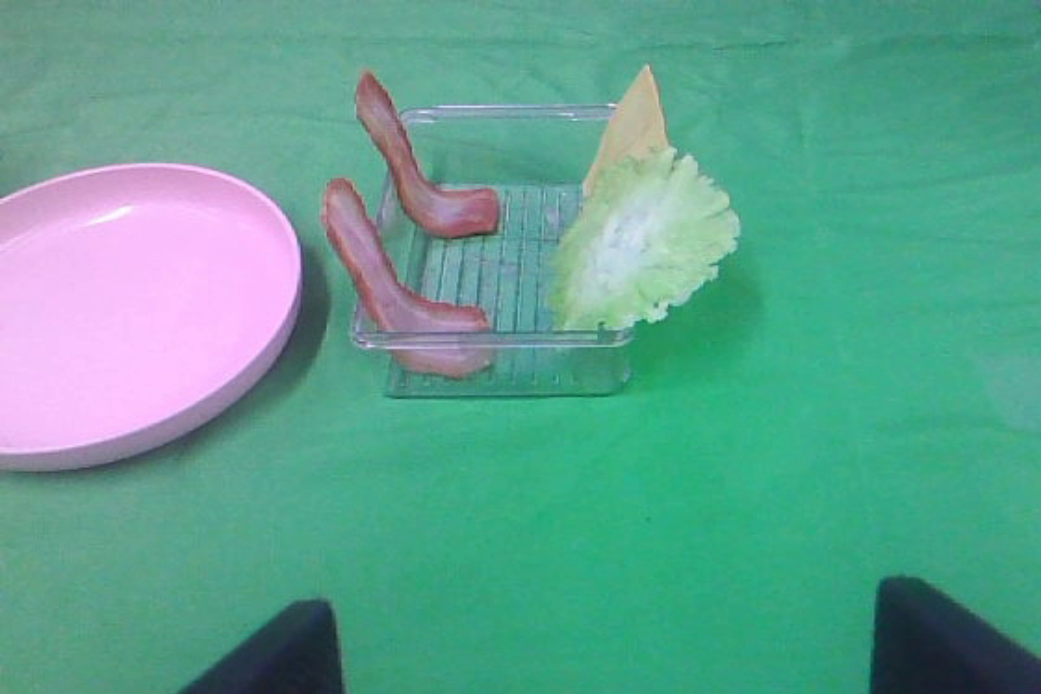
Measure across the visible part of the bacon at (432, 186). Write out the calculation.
Real size ≈ 9.5 cm
Edges: (357, 114), (482, 233)
Size in pixels = √((482 - 357)² + (233 - 114)²) = 173 px
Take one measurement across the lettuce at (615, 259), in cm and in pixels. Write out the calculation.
Real size ≈ 10.1 cm
Edges: (553, 310), (711, 182)
Size in pixels = √((711 - 553)² + (310 - 182)²) = 203 px
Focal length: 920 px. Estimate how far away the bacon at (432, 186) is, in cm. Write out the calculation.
Depth = focal length · real size / size in pixels = 920 · 9.5 / 173 = 50.5 cm
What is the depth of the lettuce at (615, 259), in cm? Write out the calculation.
Depth = focal length · real size / size in pixels = 920 · 10.1 / 203 = 45.8 cm
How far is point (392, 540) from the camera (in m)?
0.406
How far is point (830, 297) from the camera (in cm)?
50.2
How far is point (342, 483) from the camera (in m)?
0.426
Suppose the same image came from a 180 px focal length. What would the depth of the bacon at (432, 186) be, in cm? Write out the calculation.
Depth = focal length · real size / size in pixels = 180 · 9.5 / 173 = 9.9 cm
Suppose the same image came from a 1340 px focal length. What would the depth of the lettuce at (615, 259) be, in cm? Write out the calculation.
Depth = focal length · real size / size in pixels = 1340 · 10.1 / 203 = 66.7 cm
